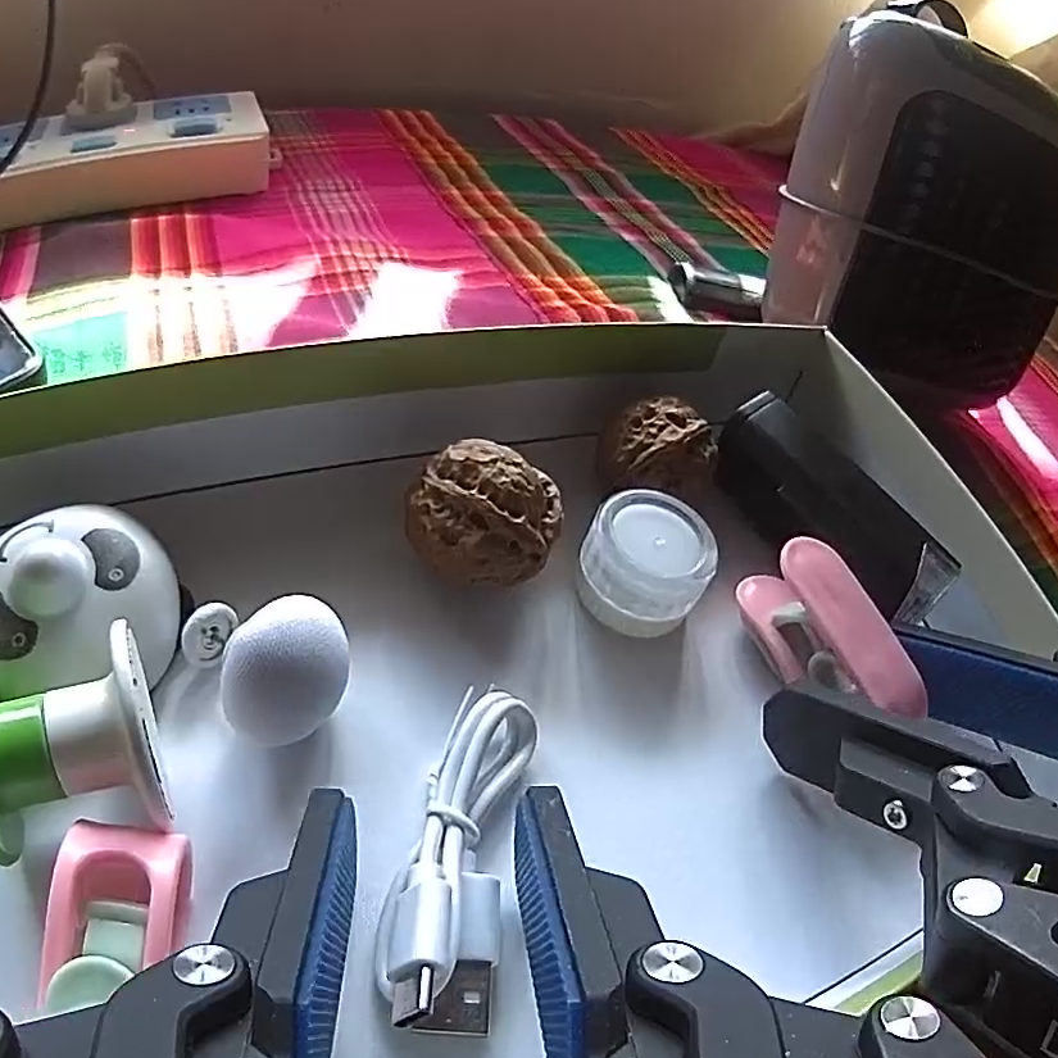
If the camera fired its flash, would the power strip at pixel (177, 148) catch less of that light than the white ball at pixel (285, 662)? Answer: Yes.
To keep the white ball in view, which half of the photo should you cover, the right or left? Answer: Right.
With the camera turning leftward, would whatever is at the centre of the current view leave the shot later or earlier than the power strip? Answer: Earlier.
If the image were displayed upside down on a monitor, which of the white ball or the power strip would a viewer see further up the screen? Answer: The white ball.
